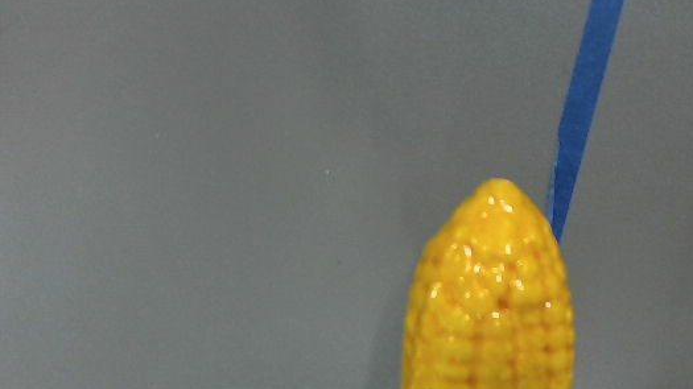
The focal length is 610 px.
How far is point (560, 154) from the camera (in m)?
0.206
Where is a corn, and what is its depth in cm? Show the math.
Location: (489, 361)
Edge pixels: (405, 326), (573, 333)
Span in the image = sqrt((573 - 405)**2 + (333 - 326)**2) = 168 px
Real span ~ 3.9 cm
Distance from the camera = focal length * real span / span in the image = 610 * 3.9 / 168 = 14.2 cm
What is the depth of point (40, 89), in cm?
22.7
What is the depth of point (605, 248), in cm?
20.8
